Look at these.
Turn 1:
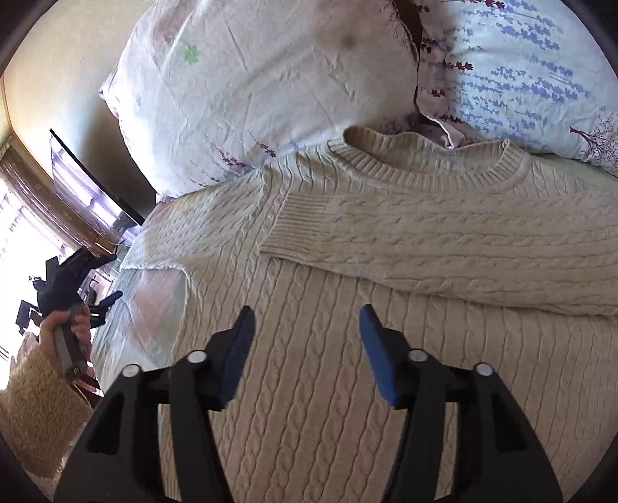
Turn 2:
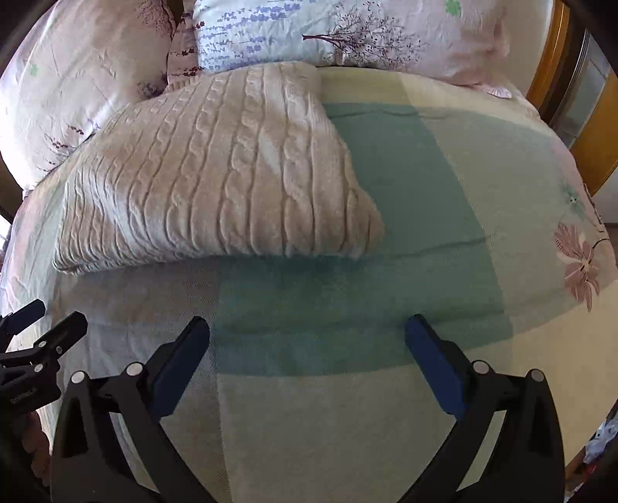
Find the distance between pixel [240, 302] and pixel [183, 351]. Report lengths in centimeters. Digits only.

4.2

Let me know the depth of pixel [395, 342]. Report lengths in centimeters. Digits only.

10.3

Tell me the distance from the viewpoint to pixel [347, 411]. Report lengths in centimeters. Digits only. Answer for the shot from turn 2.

9.2

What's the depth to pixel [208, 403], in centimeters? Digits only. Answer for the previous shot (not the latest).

6.2

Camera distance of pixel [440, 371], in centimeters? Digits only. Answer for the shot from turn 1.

6.5

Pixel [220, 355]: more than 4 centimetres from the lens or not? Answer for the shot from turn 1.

Yes.

